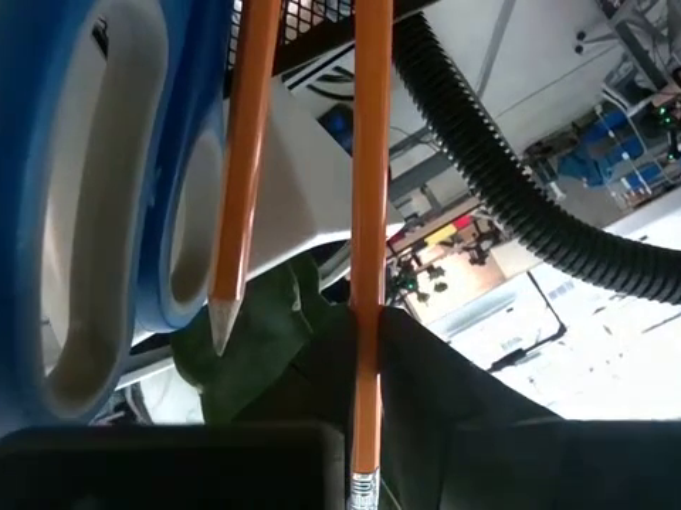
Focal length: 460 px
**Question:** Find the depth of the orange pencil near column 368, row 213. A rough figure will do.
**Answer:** 4 in.

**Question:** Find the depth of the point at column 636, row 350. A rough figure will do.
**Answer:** 141 in.

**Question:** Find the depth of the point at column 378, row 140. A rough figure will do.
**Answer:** 4 in.

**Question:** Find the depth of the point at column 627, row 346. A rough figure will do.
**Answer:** 140 in.

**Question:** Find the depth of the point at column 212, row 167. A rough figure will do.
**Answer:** 4 in.

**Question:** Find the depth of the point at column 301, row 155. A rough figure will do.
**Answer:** 6 in.

